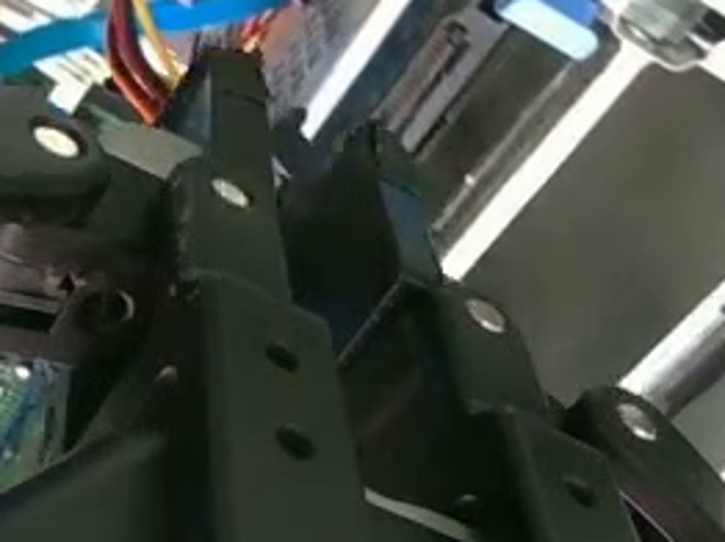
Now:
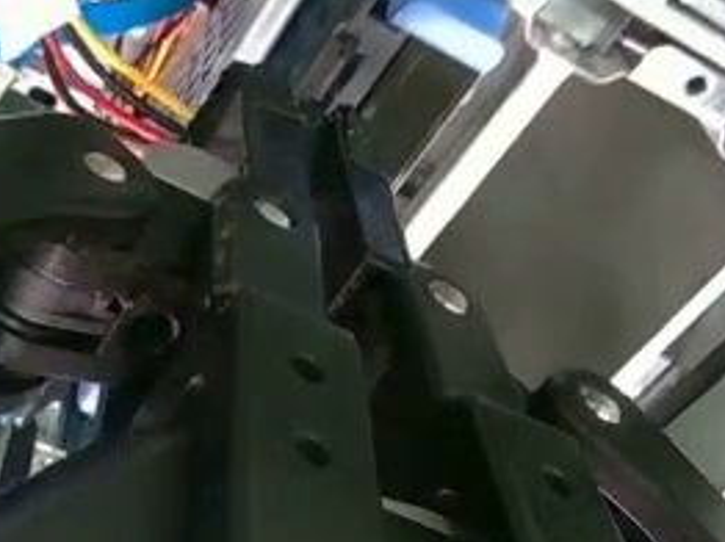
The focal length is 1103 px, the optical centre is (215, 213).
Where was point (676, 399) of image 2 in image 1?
out of view
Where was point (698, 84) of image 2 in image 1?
out of view
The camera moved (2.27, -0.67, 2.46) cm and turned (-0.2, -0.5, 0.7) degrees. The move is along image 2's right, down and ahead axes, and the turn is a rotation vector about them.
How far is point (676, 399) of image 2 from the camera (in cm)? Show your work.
In image 1: out of view, so can't triangulate
Estimated depth ~ 17.5 cm
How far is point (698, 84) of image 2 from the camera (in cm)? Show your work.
In image 1: out of view, so can't triangulate
Estimated depth ~ 16.0 cm
